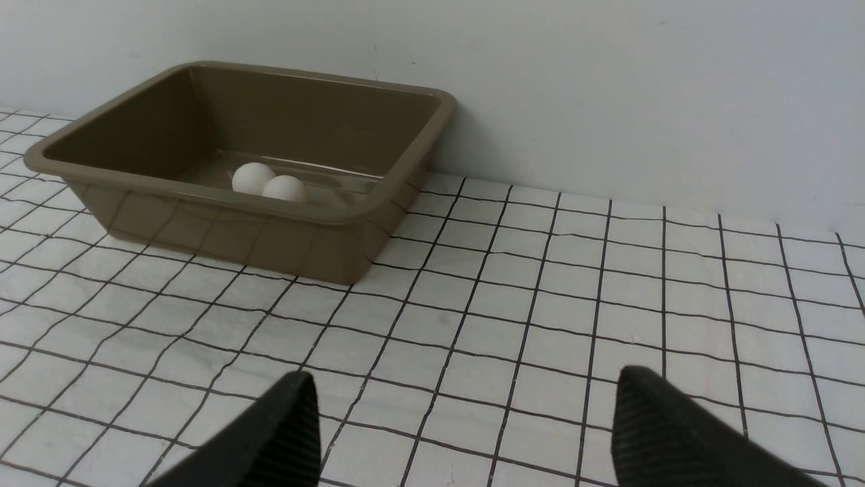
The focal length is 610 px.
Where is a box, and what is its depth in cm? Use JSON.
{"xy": [378, 203], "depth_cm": 44.3}
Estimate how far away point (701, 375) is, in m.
0.437
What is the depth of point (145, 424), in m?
0.396
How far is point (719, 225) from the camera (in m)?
0.591
